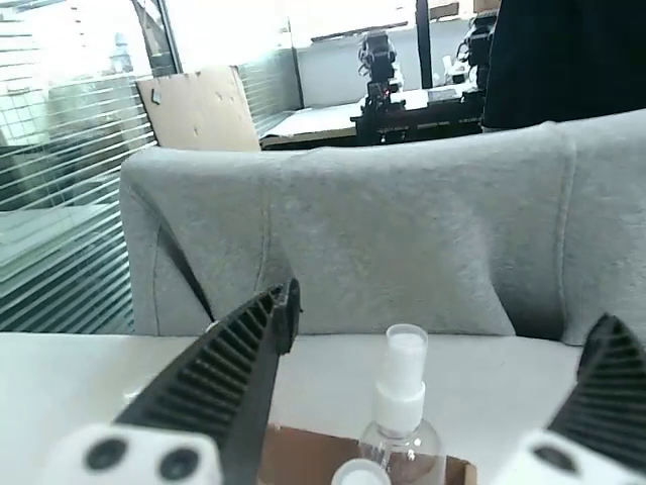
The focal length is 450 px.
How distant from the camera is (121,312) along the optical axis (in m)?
1.078

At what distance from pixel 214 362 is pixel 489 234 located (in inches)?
11.34

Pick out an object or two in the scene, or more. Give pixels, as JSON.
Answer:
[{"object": "upright bottle", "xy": [401, 403]}]

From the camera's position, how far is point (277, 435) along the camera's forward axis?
265mm

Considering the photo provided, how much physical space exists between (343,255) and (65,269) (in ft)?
2.630

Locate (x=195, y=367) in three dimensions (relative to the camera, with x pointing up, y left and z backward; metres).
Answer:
(-0.026, 0.029, -0.097)

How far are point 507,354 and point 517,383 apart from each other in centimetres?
3.4

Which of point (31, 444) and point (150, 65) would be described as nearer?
point (31, 444)

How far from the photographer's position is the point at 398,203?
35.6 centimetres

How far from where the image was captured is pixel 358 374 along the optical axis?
406 mm

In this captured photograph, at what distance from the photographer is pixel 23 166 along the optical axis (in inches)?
34.92

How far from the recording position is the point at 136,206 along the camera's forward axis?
42.9cm

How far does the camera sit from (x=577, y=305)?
376 millimetres

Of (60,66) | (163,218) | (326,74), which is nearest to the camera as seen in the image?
(163,218)

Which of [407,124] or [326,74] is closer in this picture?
[407,124]

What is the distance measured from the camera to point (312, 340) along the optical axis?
18.23 inches

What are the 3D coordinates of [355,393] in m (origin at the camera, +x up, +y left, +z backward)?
(-0.128, -0.022, -0.388)

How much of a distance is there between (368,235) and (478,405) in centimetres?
15.9
